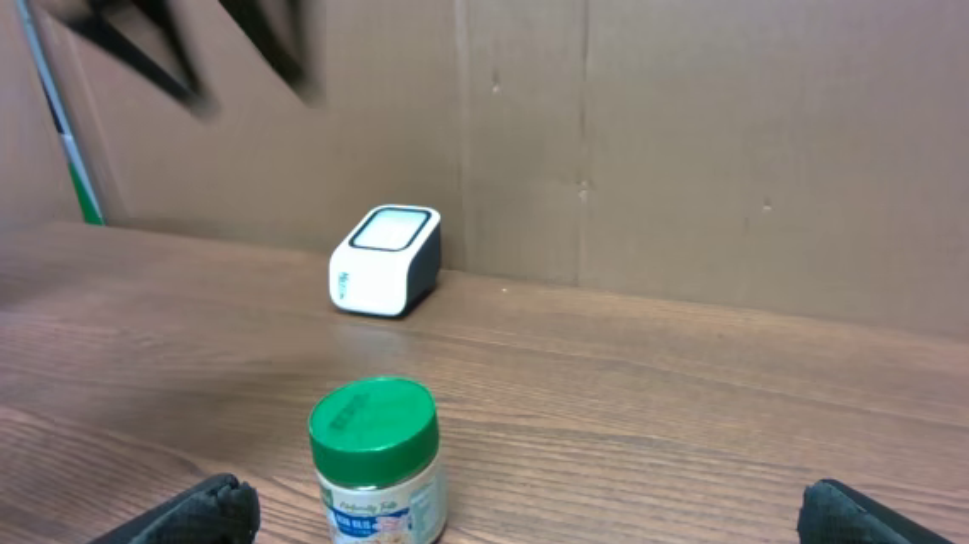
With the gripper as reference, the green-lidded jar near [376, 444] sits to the left.
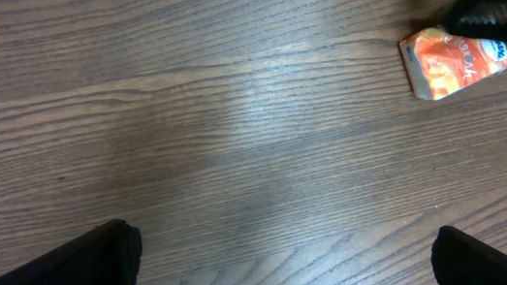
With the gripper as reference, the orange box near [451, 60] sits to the right.
